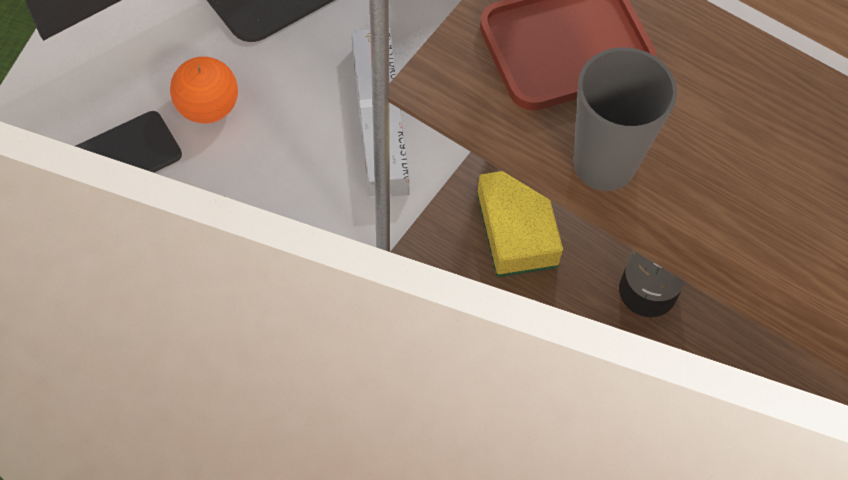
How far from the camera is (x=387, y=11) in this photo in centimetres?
88.0

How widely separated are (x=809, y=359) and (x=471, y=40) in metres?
0.491

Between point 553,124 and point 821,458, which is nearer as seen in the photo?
point 821,458

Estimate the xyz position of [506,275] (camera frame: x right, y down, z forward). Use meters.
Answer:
(0.084, 0.036, 1.243)

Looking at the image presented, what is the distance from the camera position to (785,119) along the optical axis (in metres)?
0.977

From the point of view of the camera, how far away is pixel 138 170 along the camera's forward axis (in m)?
0.704

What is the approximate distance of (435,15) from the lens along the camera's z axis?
4.598 ft

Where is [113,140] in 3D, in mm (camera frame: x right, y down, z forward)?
(-333, -107, 1306)

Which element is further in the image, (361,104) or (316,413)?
(361,104)

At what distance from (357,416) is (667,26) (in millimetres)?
416

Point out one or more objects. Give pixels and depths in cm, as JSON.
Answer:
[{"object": "cup", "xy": [624, 101], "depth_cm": 92.1}, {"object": "sponge", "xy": [518, 225], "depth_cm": 122.6}]

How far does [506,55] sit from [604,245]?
33.3 centimetres

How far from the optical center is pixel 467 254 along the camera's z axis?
1.256 m

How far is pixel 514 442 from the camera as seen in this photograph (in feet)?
2.701

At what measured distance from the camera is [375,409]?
2.845 feet

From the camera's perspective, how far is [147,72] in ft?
4.451

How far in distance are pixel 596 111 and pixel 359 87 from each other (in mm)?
436
